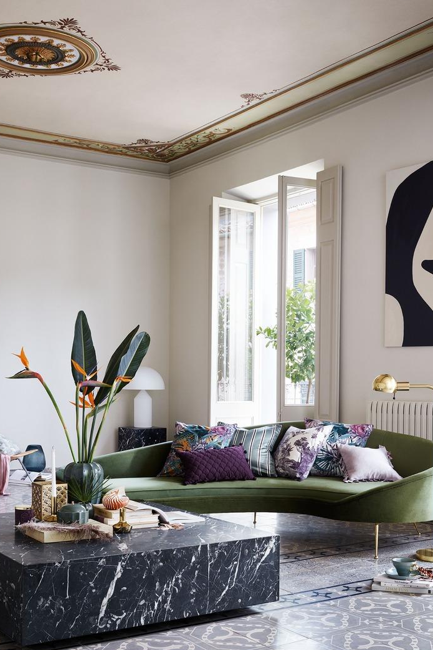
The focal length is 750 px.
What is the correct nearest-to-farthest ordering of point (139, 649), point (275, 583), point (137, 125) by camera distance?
point (139, 649) < point (275, 583) < point (137, 125)

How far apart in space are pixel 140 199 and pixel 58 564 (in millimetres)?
6360

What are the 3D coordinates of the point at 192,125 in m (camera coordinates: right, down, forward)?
(-0.23, -1.95, 7.37)

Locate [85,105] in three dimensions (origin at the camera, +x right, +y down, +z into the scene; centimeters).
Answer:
(-120, -199, 688)

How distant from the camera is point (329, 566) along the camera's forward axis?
4.01 metres

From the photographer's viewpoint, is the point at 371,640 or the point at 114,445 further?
the point at 114,445

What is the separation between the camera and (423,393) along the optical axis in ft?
18.4

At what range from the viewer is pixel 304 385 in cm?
682

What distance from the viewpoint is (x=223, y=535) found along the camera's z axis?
3265mm

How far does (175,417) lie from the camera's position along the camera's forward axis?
8.62 m

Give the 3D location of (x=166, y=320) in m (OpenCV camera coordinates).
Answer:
(-0.58, -0.05, 8.81)

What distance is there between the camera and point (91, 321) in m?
8.29

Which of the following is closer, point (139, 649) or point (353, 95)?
point (139, 649)

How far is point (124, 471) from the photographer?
16.7 ft

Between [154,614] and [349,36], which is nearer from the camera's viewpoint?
[154,614]

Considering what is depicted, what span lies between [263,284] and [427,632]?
219 inches

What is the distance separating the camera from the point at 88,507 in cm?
349

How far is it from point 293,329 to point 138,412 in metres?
2.21

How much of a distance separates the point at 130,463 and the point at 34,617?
7.95 ft

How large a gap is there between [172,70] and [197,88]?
0.45m

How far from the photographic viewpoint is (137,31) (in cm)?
532

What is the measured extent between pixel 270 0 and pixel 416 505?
10.7 ft

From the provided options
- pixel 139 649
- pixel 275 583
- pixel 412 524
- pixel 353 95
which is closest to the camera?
pixel 139 649
